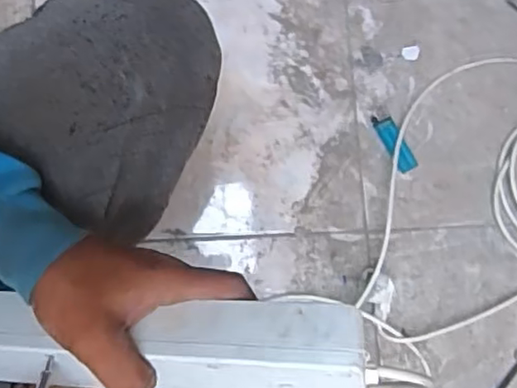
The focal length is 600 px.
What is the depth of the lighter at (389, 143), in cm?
72.9
